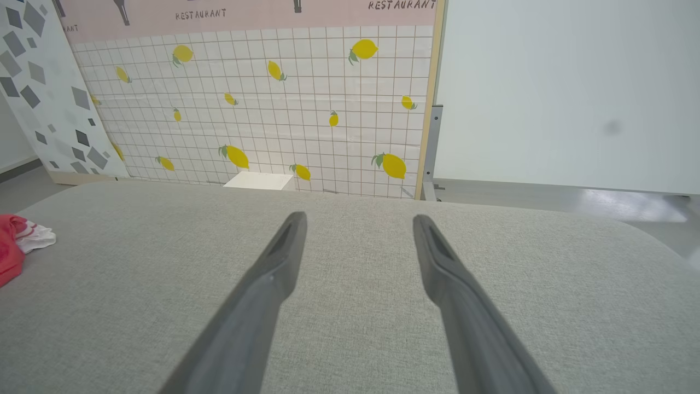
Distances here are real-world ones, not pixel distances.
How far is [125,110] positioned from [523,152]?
1.548 m

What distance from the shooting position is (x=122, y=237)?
0.358 m

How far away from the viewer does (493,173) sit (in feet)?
3.551

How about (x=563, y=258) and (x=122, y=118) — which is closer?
(x=563, y=258)

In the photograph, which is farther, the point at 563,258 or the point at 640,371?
the point at 563,258

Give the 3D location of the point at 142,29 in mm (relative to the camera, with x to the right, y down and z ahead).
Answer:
(-681, -542, 851)

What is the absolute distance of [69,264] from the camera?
0.314 metres

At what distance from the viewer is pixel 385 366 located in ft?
0.694

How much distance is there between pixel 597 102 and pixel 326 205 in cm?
104.5

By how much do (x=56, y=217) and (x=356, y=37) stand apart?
0.774 m

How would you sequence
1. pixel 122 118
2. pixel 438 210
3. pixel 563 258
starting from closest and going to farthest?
pixel 563 258 → pixel 438 210 → pixel 122 118

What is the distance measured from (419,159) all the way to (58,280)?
864mm

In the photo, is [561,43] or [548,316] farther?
[561,43]

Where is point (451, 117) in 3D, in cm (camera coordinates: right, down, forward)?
(37.8, -28.8, 100.3)

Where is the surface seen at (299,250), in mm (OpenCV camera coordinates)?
(-18, 19, 93)

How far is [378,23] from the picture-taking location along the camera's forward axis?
28.95 inches

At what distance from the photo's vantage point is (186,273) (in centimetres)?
29.6

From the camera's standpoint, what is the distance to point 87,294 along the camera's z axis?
27.4 centimetres

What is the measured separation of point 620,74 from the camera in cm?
83.3

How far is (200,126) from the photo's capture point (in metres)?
1.001

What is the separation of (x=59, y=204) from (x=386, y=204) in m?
0.577

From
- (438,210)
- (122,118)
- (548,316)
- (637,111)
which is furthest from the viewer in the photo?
(122,118)

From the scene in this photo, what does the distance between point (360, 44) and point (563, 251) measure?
0.708 m
